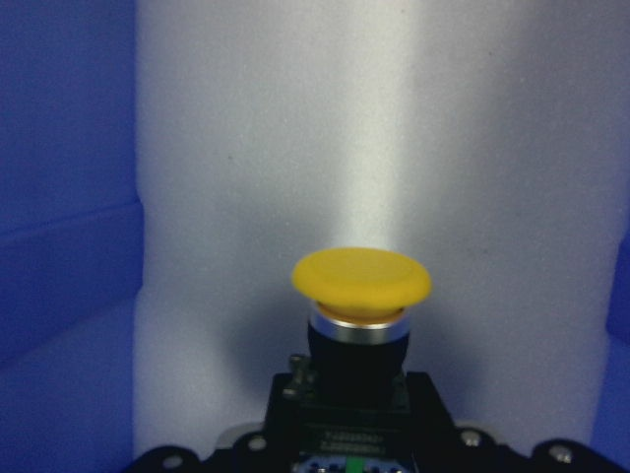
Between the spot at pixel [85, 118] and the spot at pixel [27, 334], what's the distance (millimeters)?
62 mm.
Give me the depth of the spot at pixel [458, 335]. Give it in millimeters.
169 mm.
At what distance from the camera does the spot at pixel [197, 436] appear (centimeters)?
18.3 cm.
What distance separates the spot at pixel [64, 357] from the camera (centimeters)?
13.4 cm.
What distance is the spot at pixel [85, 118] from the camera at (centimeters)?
13.3 cm.
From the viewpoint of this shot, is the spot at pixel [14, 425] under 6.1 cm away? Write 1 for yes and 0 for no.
0
